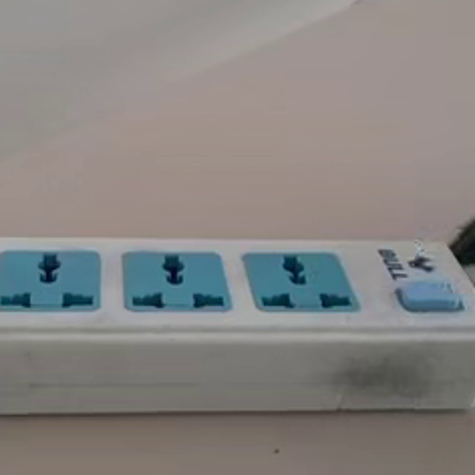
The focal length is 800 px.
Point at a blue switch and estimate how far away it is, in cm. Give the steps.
Pixel: (427, 294)
Opposite edges: (397, 295), (457, 295)
Span in pixels = 457 − 397 = 60 px
Actual span ≈ 2.1 cm
Distance from the camera = focal length × actual span ÷ span in pixels = 800 × 2.1 ÷ 60 = 28.0 cm
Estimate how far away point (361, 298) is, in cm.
26.5
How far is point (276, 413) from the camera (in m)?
0.275
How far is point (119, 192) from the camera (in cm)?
39.1
